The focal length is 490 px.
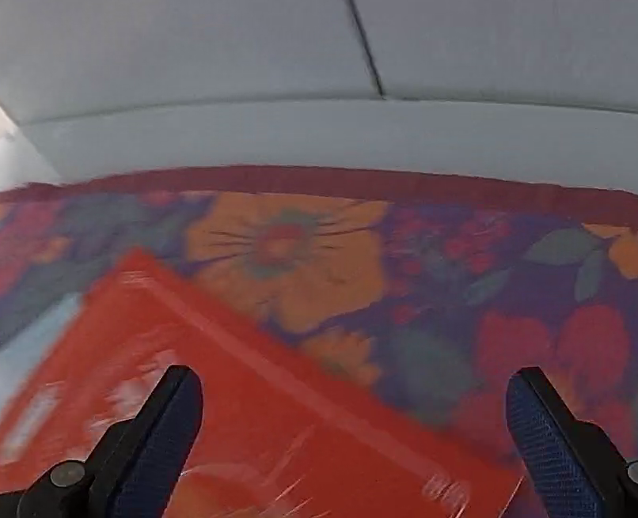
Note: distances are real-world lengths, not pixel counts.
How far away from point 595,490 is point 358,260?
149mm

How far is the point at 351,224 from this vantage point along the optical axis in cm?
22.0

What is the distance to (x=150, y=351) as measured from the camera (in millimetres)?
209

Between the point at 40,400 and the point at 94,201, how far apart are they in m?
0.150

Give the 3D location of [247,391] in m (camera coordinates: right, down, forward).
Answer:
(-0.028, 0.051, 0.182)

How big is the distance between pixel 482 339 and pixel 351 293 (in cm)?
5.7

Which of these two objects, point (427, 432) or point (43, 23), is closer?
point (427, 432)

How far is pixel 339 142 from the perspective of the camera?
266 millimetres

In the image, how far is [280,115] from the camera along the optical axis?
30.3 centimetres

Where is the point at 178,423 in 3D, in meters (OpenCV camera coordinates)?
(-0.031, 0.036, 0.101)

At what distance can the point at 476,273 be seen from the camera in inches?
7.20

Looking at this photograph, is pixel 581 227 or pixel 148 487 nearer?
pixel 148 487

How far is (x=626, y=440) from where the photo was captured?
12.6 centimetres

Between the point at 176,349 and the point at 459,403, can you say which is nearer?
the point at 459,403

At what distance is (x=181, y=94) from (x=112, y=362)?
0.232 metres

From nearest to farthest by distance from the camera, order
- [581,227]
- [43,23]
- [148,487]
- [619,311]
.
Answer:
[148,487] → [619,311] → [581,227] → [43,23]

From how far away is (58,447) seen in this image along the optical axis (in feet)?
0.631

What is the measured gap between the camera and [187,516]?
0.158 m

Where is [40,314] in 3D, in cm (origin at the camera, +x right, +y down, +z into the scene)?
(-16.7, 3.4, 25.6)

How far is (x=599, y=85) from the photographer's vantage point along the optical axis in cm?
21.4

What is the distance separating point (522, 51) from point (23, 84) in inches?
18.80

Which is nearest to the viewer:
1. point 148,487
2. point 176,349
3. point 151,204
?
point 148,487

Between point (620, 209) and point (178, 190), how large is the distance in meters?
0.240
